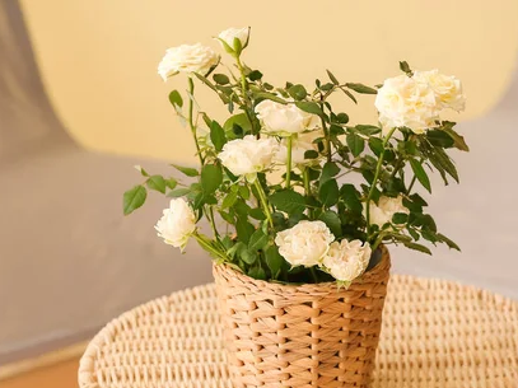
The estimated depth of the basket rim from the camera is 135cm.
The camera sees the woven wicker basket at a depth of 138cm.
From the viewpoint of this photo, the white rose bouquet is 137cm away.
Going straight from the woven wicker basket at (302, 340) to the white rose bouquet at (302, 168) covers 13cm.
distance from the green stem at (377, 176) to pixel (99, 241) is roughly 64cm
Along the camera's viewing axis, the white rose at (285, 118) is 132cm out.
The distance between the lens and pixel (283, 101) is 133cm.
